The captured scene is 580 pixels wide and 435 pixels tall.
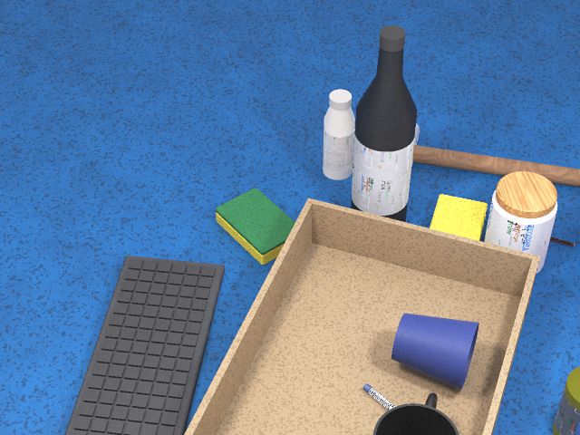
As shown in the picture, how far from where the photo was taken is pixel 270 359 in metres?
1.26

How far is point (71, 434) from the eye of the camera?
116.7 cm

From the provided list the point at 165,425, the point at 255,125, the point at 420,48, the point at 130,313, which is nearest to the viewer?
the point at 165,425

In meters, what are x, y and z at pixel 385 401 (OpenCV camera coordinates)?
(0.110, 0.210, 1.202)

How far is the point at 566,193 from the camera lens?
1.47m

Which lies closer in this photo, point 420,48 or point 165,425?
point 165,425

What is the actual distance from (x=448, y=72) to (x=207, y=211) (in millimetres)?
485

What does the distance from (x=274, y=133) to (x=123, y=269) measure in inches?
13.64

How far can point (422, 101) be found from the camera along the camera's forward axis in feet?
5.31

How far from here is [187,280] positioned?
1329 millimetres

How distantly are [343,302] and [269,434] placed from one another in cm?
21.6

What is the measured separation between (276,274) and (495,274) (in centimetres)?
27.8

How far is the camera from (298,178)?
149.3 centimetres

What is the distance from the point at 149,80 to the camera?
5.443 feet

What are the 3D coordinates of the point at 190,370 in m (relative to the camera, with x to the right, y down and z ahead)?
(-0.116, 0.179, 1.231)

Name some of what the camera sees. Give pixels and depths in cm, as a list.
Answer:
- bottle [384,135]: 128.5 cm
- keyboard [149,350]: 124.8 cm

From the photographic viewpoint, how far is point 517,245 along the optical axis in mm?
1304

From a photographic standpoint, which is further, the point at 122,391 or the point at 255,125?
the point at 255,125
